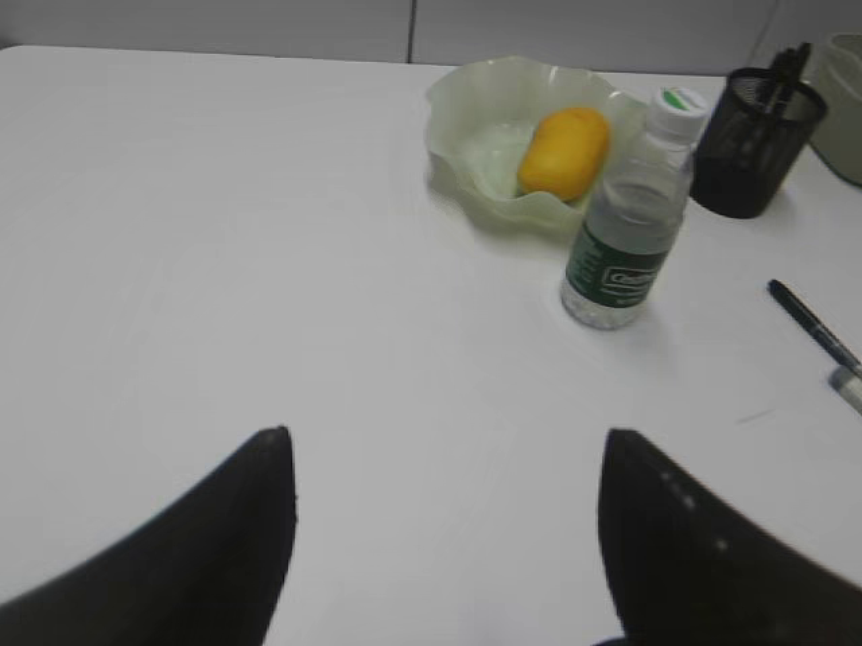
Is the bottle at (629, 222)'s width bigger than 10 cm? -> no
how long is the bottle at (629, 222) actually, not in the image
Use a full sentence. -> Measured along its longest side, the bottle at (629, 222) is about 17.0 cm.
Please tell me the depth of the desk at (268, 269) as seen from the camera. Use a full sentence. -> The camera sees the desk at (268, 269) at a depth of 47.8 cm.
